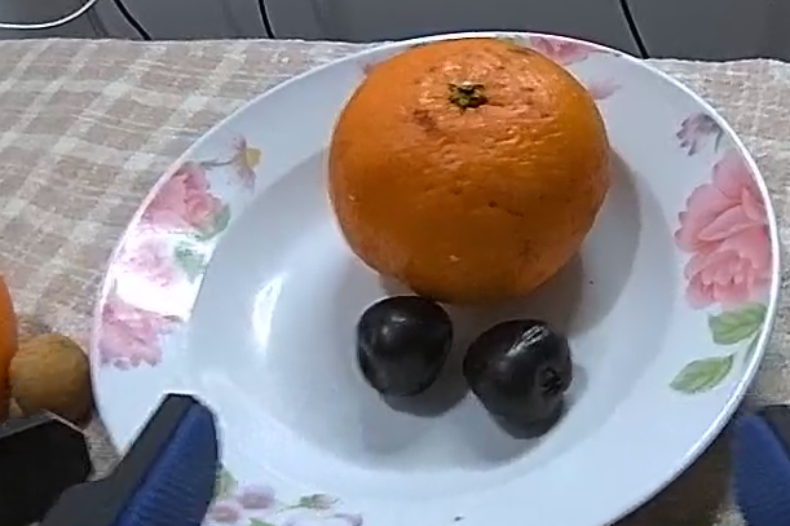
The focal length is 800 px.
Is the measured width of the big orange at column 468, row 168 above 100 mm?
No
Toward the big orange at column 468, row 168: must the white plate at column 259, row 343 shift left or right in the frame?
Right
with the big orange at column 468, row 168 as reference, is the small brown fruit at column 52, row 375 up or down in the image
Down
